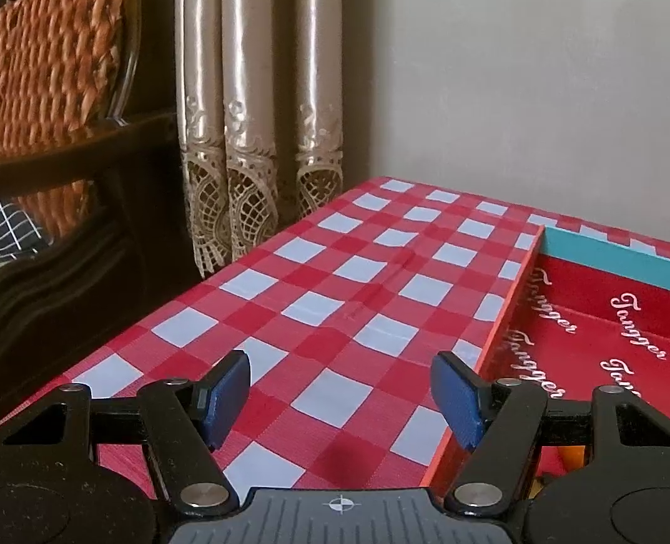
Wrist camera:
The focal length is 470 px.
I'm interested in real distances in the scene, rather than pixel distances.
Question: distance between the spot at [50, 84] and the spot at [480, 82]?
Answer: 67.6 cm

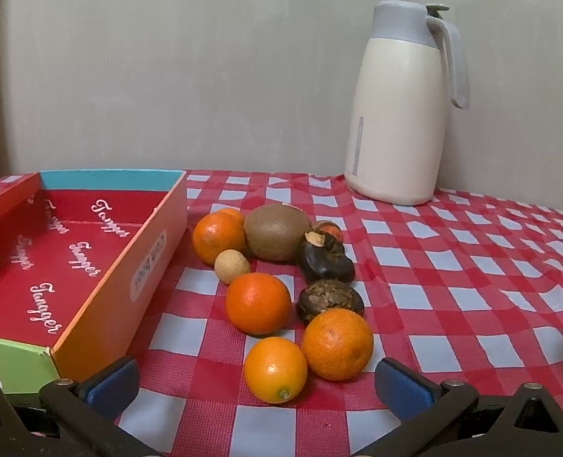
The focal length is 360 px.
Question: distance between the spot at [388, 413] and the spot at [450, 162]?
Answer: 50.0 cm

